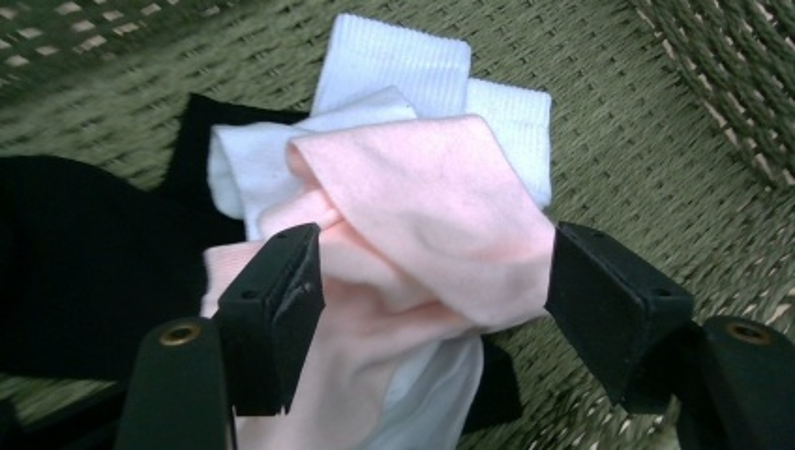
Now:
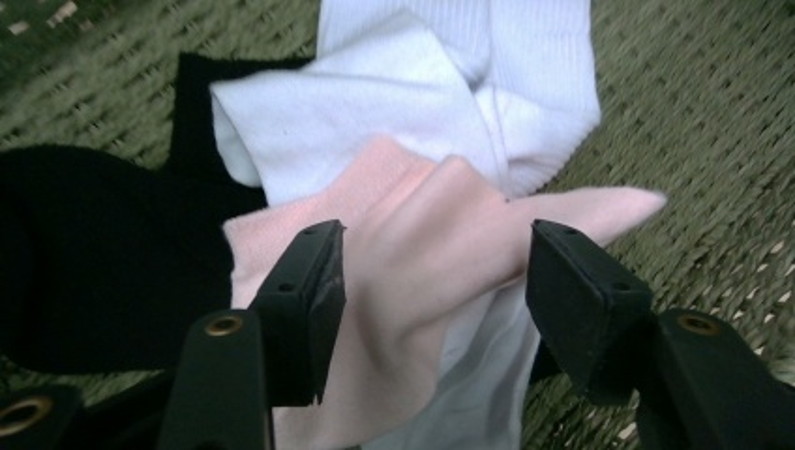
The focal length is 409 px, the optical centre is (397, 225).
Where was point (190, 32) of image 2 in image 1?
[202, 76]
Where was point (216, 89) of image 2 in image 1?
[218, 129]
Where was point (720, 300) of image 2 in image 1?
hidden
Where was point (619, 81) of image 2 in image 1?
[571, 170]
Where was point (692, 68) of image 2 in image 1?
[632, 168]
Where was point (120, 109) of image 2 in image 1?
[125, 133]
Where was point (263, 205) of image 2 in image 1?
[243, 238]
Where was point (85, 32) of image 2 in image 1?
[106, 62]
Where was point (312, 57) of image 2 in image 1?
[307, 113]
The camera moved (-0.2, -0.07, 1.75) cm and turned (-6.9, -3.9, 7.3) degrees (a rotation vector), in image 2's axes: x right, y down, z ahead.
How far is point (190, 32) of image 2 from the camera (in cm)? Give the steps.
Same point in image 1: (202, 76)
Lens distortion: small
Corrected for the turn = (202, 76) rotated by (6.9, 3.9, -7.3) degrees = (206, 49)
Shift in y = 49 - 32 = 17 px
Pixels from centre = 49 - 225 = -176 px
Depth = (focal length * move down - pixels from centre * move ahead) / shift = (409 * (-0.07) - (-176) * 1.75) / 17 = (-28.63 - (-308)) / 17 = 279.37 / 17 = 16.4 cm
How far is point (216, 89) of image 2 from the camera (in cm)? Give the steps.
Same point in image 1: (218, 129)
Lens distortion: small
Corrected for the turn = (218, 129) rotated by (6.9, 3.9, -7.3) degrees = (231, 101)
Shift in x = 231 - 216 = 15 px
Pixels from centre = 231 - 397 = -166 px
Depth = (focal length * move right - pixels from centre * move ahead) / shift = (409 * (-0.2) - (-166) * 1.75) / 15 = (-81.8 - (-290.5)) / 15 = 208.7 / 15 = 13.9 cm
